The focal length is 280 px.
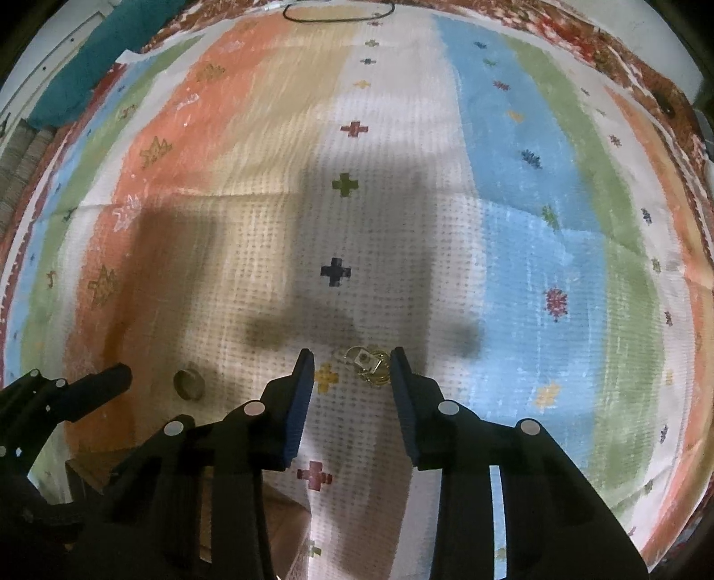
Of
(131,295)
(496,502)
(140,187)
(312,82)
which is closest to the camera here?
(496,502)

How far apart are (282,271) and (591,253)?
0.216 metres

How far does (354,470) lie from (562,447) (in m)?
0.135

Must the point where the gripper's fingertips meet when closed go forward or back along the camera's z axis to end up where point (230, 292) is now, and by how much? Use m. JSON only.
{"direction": "forward", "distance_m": 0.021}

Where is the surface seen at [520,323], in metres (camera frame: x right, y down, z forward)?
(0.094, 0.018, 0.137)

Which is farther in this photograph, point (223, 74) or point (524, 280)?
point (223, 74)

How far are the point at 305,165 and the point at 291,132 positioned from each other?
4.0 cm

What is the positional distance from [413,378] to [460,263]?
7.7 centimetres

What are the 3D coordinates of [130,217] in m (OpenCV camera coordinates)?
(-0.188, -0.062, 0.164)

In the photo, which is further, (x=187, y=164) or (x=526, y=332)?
(x=187, y=164)

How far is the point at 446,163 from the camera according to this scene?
0.537ft

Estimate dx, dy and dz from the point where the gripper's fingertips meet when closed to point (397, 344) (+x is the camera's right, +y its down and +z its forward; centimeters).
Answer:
(2.0, -1.0, 0.9)

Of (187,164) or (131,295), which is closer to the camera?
(131,295)

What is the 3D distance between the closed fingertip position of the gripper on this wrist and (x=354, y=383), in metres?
0.012

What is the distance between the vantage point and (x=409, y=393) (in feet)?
0.289

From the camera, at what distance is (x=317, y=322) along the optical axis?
0.144 metres

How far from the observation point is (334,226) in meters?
0.156

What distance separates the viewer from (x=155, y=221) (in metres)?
0.164

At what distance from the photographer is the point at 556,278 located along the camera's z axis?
142 millimetres

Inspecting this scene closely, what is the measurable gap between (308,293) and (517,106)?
259mm

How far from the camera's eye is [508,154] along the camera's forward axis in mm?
167

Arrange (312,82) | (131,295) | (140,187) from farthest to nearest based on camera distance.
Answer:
1. (312,82)
2. (140,187)
3. (131,295)

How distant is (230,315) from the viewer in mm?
147

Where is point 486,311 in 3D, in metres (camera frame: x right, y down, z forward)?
(0.071, 0.010, 0.139)

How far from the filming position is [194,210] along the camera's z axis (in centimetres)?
16.5

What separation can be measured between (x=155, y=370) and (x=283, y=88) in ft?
0.827

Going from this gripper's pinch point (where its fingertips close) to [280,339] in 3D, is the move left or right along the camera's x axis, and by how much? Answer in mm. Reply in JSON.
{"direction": "left", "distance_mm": 42}
